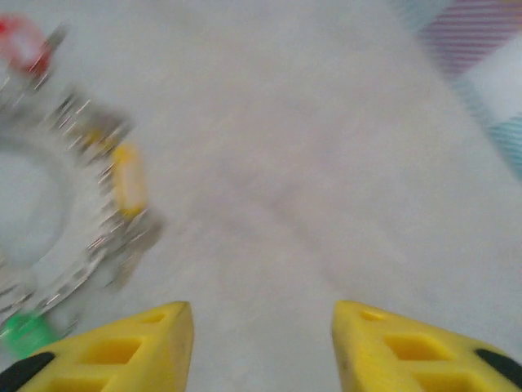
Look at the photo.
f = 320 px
[INFO] required lateral move for the red tag: left
[INFO] Cam-frame TCP up/down to face the red tag: up
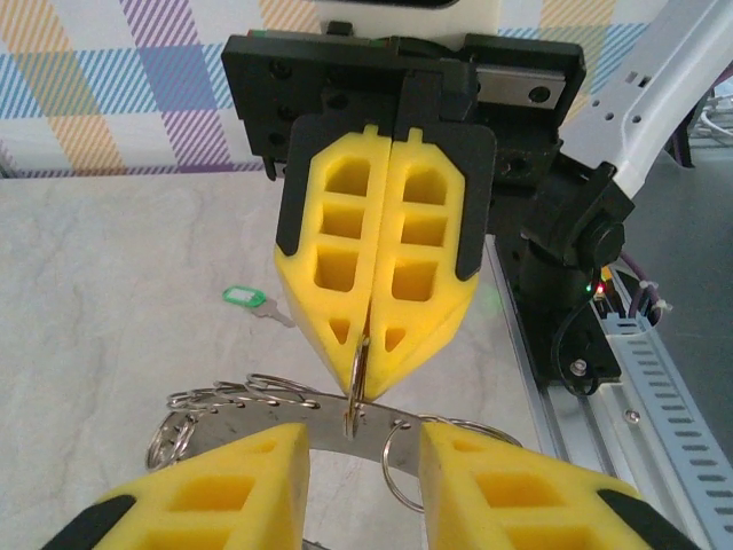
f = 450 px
[INFO] required lateral move for the green tag: left
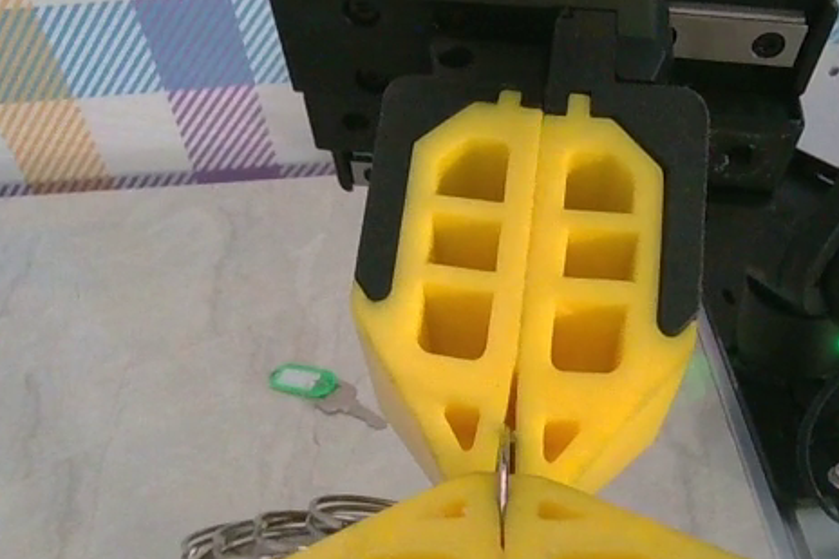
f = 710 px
[INFO] required lateral move for the green tag: left
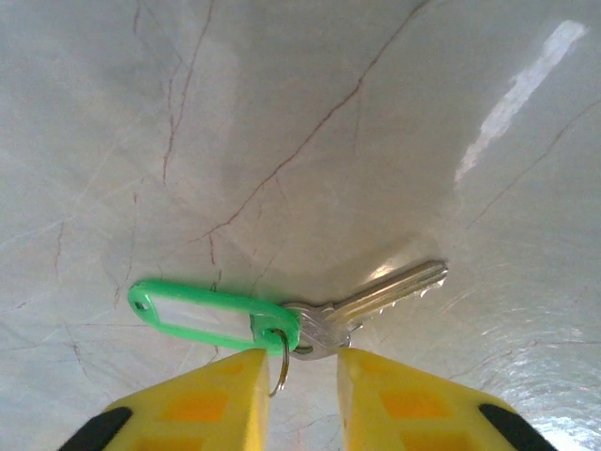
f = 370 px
[INFO] required lateral move for the green tag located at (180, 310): left
